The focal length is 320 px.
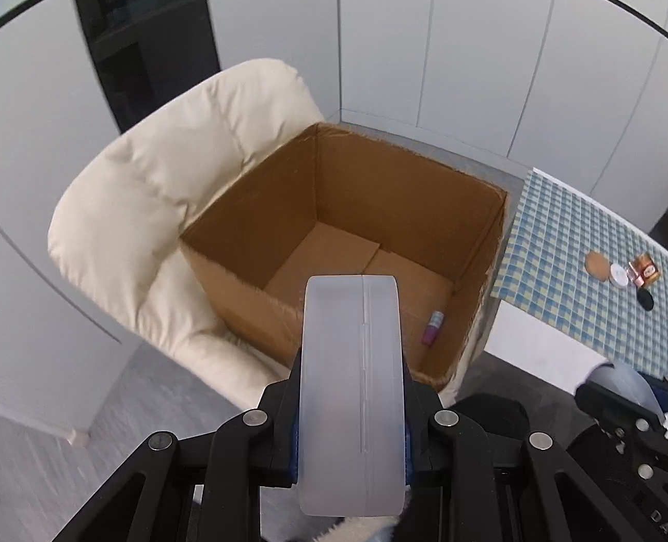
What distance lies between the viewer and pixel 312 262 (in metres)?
0.550

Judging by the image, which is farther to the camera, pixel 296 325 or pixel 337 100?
pixel 337 100

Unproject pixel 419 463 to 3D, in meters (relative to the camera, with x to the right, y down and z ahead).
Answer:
(0.020, 0.045, 0.063)

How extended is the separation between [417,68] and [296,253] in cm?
115.7

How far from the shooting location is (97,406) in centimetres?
77.0

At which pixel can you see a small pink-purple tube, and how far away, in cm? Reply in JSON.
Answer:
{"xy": [433, 328], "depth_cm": 46.2}

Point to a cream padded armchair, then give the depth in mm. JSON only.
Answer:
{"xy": [143, 218], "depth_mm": 354}

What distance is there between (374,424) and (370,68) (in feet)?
5.187

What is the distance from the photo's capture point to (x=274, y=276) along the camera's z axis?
21.13 inches

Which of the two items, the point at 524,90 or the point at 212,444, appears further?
the point at 524,90

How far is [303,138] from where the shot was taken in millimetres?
428

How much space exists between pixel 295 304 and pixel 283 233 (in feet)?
0.381

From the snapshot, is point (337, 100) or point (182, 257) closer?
point (182, 257)

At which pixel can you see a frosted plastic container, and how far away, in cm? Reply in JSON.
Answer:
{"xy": [353, 394], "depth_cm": 7.7}

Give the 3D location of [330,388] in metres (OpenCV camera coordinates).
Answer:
(-0.001, 0.030, 0.077)

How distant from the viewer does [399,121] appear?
1450mm

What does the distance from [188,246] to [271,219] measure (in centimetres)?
16.3

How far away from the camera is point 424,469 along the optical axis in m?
0.061

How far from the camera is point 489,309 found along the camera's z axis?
0.500 m

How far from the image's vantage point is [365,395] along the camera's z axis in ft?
0.255
